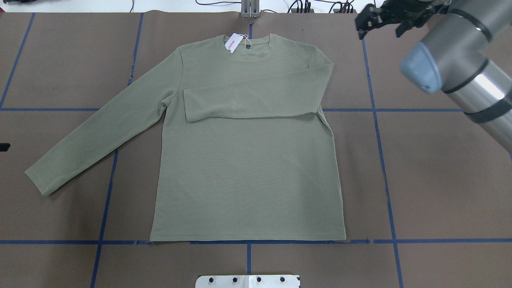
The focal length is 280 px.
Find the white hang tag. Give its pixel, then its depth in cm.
(234, 41), 98.4 cm
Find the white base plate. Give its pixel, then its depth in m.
(224, 281), 0.709 m
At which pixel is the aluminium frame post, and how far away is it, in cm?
(250, 9), 99.0 cm
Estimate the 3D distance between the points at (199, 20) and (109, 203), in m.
0.694
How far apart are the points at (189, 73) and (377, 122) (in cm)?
63.5
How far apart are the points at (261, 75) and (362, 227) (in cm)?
56.2
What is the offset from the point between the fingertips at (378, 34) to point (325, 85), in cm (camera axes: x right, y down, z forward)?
-6.8, 7.0, 24.8
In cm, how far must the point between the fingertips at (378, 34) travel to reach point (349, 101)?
27.2
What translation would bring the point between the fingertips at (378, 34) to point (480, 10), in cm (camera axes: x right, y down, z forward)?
2.4, 7.3, -27.5
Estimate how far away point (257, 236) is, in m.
0.759
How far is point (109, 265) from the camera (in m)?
0.733
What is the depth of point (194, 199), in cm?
79.5
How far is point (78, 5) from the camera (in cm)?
118.1
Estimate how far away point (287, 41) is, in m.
0.989
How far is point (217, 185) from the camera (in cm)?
81.1
